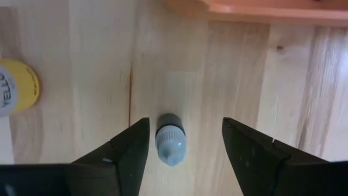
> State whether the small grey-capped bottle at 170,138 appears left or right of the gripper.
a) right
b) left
b
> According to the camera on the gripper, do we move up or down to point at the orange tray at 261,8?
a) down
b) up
b
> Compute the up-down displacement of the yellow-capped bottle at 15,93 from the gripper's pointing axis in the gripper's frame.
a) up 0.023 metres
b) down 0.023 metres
a
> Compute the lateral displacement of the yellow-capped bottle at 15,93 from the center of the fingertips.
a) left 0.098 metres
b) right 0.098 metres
a
